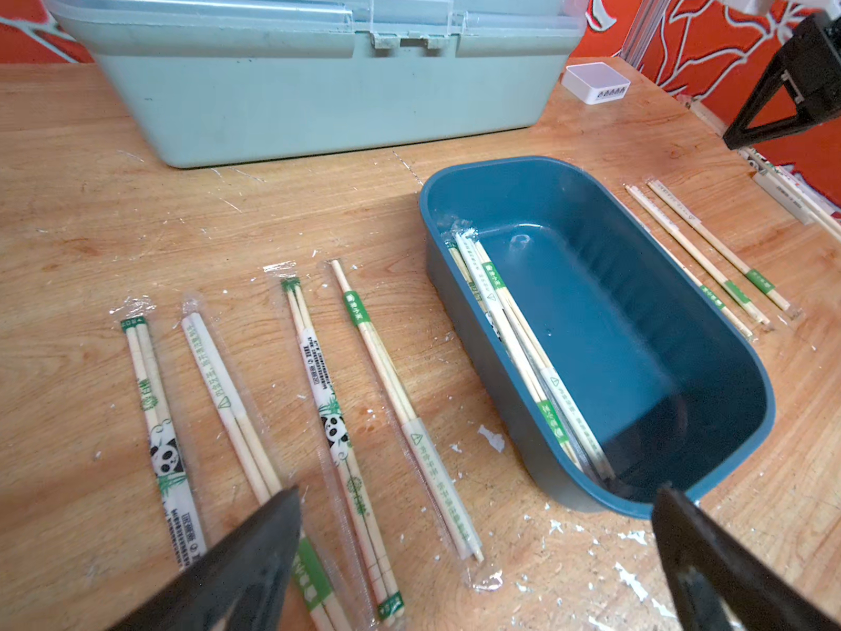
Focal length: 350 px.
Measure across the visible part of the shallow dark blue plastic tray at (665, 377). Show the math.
Actual size ~ 23.8 cm
Opposite edges: (432, 176), (709, 489)
Apparent size = sqrt((709 - 432)**2 + (489 - 176)**2) = 418 px
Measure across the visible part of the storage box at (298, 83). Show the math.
Actual size ~ 38.6 cm
Opposite edges: (111, 83), (554, 83)
Apparent size = 554 - 111 = 443 px
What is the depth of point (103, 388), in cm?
19.3
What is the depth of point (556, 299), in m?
0.296
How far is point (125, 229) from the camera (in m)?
0.250
